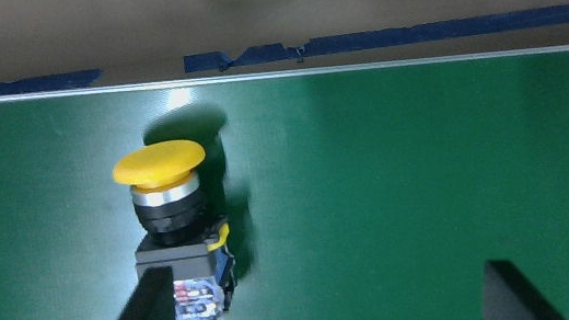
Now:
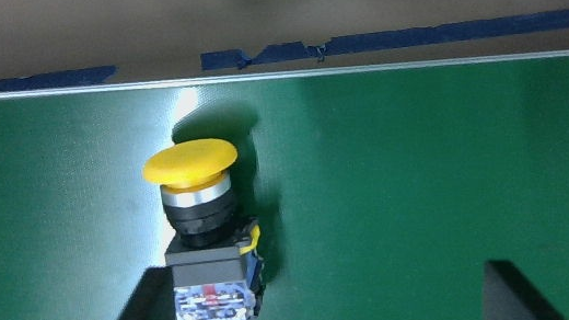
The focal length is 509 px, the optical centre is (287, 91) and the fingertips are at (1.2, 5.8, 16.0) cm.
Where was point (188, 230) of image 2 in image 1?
[158, 229]
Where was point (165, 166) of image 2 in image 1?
[134, 166]
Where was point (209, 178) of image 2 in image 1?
[177, 177]
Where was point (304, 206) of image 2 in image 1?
[274, 204]
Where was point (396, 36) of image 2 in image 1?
[373, 37]
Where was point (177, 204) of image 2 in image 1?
[147, 203]
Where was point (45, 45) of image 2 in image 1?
[27, 50]
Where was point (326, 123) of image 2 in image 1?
[296, 122]
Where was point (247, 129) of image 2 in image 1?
[216, 130]
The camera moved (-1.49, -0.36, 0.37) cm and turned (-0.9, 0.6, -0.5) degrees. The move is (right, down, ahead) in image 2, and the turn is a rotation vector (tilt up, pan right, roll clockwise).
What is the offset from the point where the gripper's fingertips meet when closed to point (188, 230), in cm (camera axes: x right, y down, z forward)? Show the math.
Match in image 1: (158, 229)
Lens distortion: small
Without the rotation = (158, 229) rotated by (0.9, -0.6, 0.5) degrees = (152, 220)
Parallax in x = 152 - 188 = -36 px
Pixels from centre = 152 - 287 = -135 px
Depth = (focal length * move right - pixels from centre * move ahead) / parallax = (509 * (-1.49) - (-135) * 0.37) / (-36) = (-758.41 - (-49.95)) / (-36) = -708.46 / (-36) = 19.7 cm
Right of the camera = (x - centre x) * depth / focal length = (188 - 287) * 19.7 / 509 = -3.8 cm
Down from the camera = (y - centre y) * depth / focal length = (230 - 91) * 19.7 / 509 = 5.4 cm
Offset = (right, down, depth) - fingertips = (-3.8, 5.4, 19.7) - (1.2, 5.8, 16.0) = (-5.0, -0.4, 3.7) cm
Is that point where the fingertips would close? no
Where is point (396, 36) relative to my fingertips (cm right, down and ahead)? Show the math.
Match in image 1: (373, 37)
Lens distortion: small
Without the rotation = (373, 37) rotated by (0.9, -0.6, 0.5) degrees = (368, 30)
Parallax in x = 368 - 396 = -28 px
Pixels from centre = 368 - 287 = 81 px
Depth = (focal length * move right - pixels from centre * move ahead) / parallax = (509 * (-1.49) - 81 * 0.37) / (-28) = (-758.41 - 29.97) / (-28) = -788.38 / (-28) = 28.2 cm
Right of the camera = (x - centre x) * depth / focal length = (396 - 287) * 28.2 / 509 = 6.0 cm
Down from the camera = (y - centre y) * depth / focal length = (36 - 91) * 28.2 / 509 = -3.0 cm
Offset = (right, down, depth) - fingertips = (6.0, -3.0, 28.2) - (1.2, 5.8, 16.0) = (4.8, -8.8, 12.2) cm
Is that point where the fingertips would close? no
